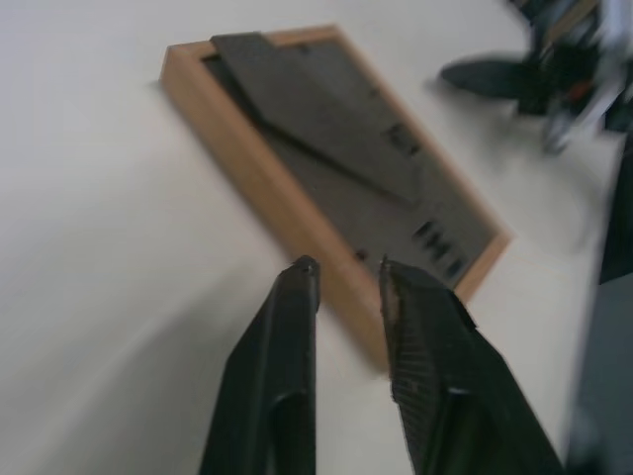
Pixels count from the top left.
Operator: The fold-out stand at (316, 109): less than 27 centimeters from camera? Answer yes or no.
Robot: yes
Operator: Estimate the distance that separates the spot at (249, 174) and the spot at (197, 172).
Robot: around 2.5 centimeters
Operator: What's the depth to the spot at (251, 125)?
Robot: around 16.1 centimeters
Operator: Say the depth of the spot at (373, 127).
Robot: around 20.7 centimeters
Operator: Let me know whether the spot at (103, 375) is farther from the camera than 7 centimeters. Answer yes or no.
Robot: yes
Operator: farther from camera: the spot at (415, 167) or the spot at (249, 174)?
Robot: the spot at (415, 167)
